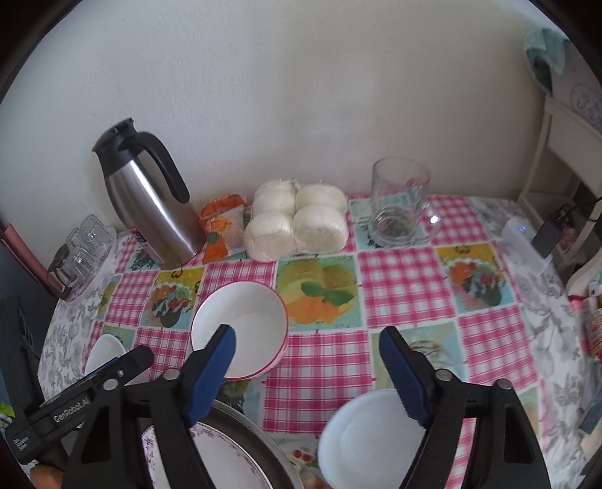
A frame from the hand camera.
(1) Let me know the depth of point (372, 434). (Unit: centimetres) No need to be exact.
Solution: 17 cm
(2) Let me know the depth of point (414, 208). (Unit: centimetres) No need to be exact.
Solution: 27 cm
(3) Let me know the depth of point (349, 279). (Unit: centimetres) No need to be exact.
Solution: 31 cm
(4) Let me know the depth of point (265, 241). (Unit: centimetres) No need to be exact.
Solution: 31 cm
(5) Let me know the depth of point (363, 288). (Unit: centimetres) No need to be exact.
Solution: 30 cm
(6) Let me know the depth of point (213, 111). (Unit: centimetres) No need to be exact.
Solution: 31 cm
